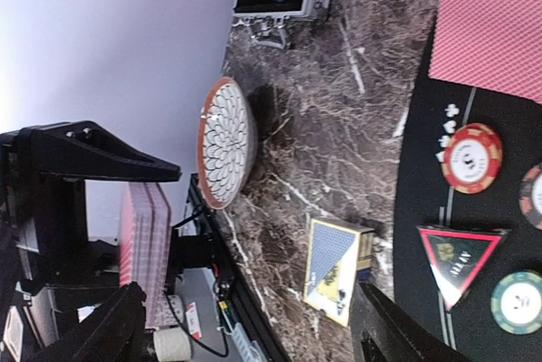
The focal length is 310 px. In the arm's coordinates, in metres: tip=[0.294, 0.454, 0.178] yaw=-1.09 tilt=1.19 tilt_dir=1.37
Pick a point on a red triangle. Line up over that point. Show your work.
Red triangle: at (455, 271)
Spot straight below the gripper: (456, 245)
Gap right in the picture ≈ 0.000 m
Gap up in the picture ≈ -0.018 m
Picture right, in the arm's axes = (cos(yaw), sin(yaw)) = (cos(-1.09), sin(-1.09)) = (0.462, -0.887)
Picture up, in the arm's axes = (-sin(yaw), cos(yaw)) = (0.887, 0.462)
Move = gap right × picture right + gap up × picture up = 0.000 × (0.462, -0.887) + (-0.018) × (0.887, 0.462) = (-0.016, -0.008) m
Goal = tip + move = (0.294, 0.454) + (-0.016, -0.008) = (0.278, 0.446) m
Distance to move = √((-0.016)² + (-0.008)²) = 0.018 m
Lined up before moving (within 0.02 m)? 0.018 < 0.02, so yes
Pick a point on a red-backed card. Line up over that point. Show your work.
Red-backed card: at (489, 38)
Spot straight below the gripper: (456, 245)
Gap right in the picture ≈ 0.042 m
Gap up in the picture ≈ 0.130 m
Picture right, in the arm's axes = (cos(yaw), sin(yaw)) = (cos(-1.09), sin(-1.09)) = (0.462, -0.887)
Picture up, in the arm's axes = (-sin(yaw), cos(yaw)) = (0.887, 0.462)
Move = gap right × picture right + gap up × picture up = 0.042 × (0.462, -0.887) + 0.130 × (0.887, 0.462) = (0.135, 0.023) m
Goal = tip + move = (0.294, 0.454) + (0.135, 0.023) = (0.429, 0.477) m
Distance to move = √(0.135² + 0.023²) = 0.137 m
Lined up before moving (within 0.02 m)? 0.137 ≥ 0.02, so no
